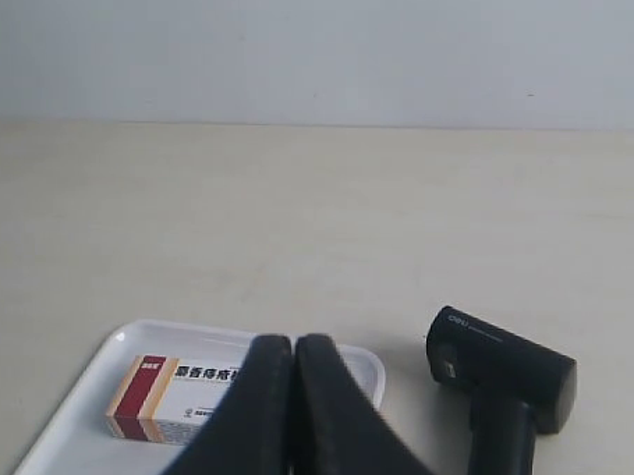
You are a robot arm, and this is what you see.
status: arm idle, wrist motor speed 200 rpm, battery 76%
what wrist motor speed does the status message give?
200 rpm
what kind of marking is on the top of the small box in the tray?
it has dark chinese characters printed on a white background, next to a red band.
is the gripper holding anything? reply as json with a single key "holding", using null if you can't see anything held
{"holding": null}
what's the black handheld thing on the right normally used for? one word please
scanning
So how far away from us is the box at column 167, row 401 in this picture?
52.2 cm
